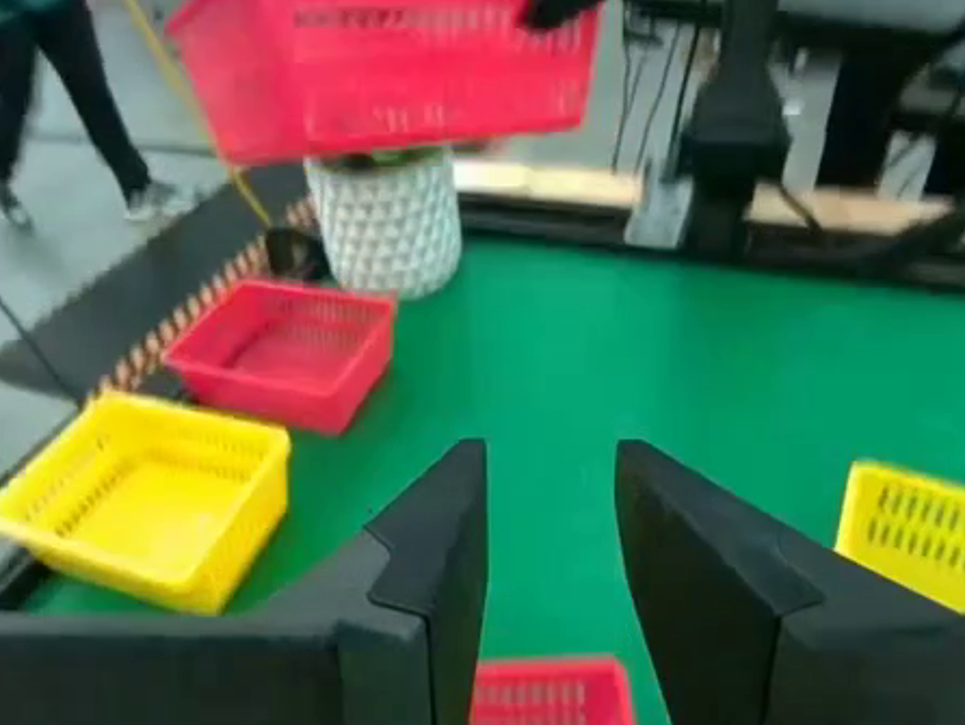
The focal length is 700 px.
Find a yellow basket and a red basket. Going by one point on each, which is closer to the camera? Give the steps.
Yellow basket: at (146, 501), depth ≈ 47.4 cm
Red basket: at (282, 358), depth ≈ 58.4 cm
Depths: 47.4 < 58.4
Answer: yellow basket
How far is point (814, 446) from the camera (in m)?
0.478
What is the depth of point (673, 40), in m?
0.997
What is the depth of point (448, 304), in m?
0.643
